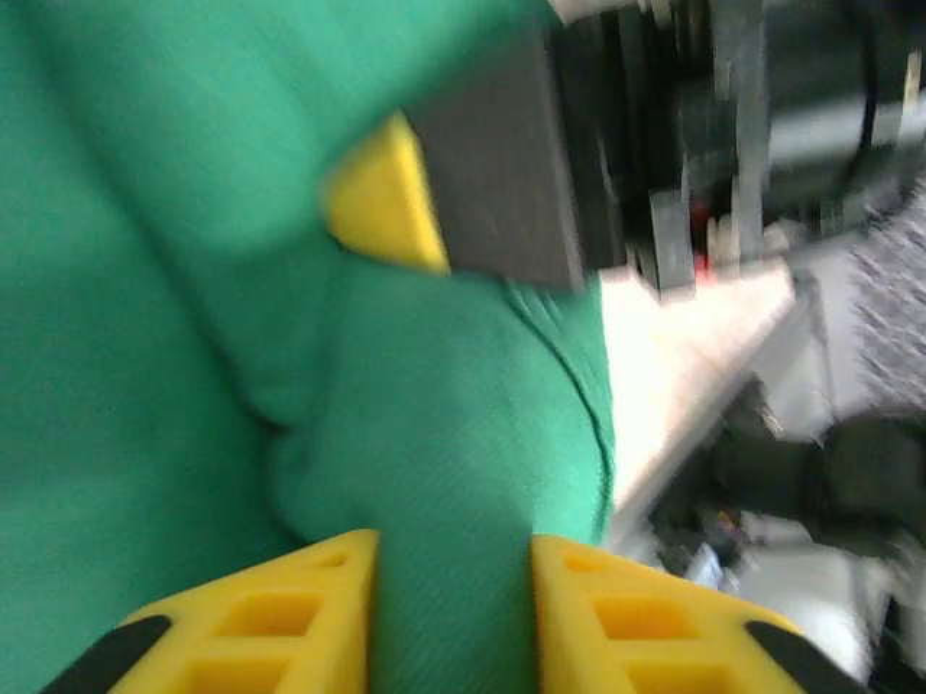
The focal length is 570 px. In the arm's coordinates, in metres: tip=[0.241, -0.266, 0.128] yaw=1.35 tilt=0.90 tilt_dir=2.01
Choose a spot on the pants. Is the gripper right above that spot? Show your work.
Pants: at (174, 362)
Going straight down, the gripper lands at: (458, 559)
Gap right in the picture ≈ -0.013 m
Gap up in the picture ≈ 0.034 m
Picture right, in the arm's axes = (cos(yaw), sin(yaw)) = (cos(1.35), sin(1.35)) = (0.219, 0.976)
Picture up, in the arm's axes = (-sin(yaw), cos(yaw)) = (-0.976, 0.219)
Move = gap right · picture right + gap up · picture up = -0.013 · (0.219, 0.976) + 0.034 · (-0.976, 0.219) = (-0.036, -0.005) m
New position = tip + move = (0.241, -0.266) + (-0.036, -0.005) = (0.205, -0.271) m
Length of the move = √((-0.036)² + (-0.005)²) = 0.036 m
Lined up (within 0.02 m)? 0.036 ≥ 0.02, so no
